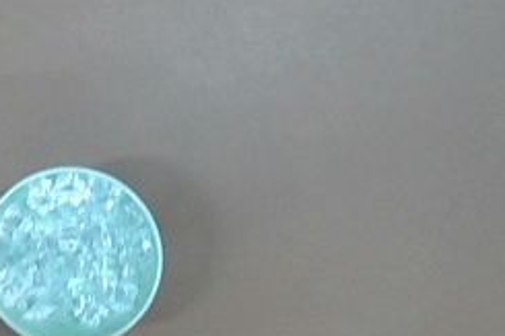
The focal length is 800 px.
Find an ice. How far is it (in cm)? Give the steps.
Position in the image: (77, 242)
Opposite edges: (65, 317), (81, 172)
Size in the image = √((81 − 65)² + (317 − 172)²) = 146 px
True size ≈ 11.1 cm
Distance from the camera = focal length × true size ÷ size in the image = 800 × 11.1 ÷ 146 = 60.8 cm
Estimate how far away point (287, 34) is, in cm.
62.0
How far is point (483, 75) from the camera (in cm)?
62.3
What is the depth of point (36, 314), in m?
0.600
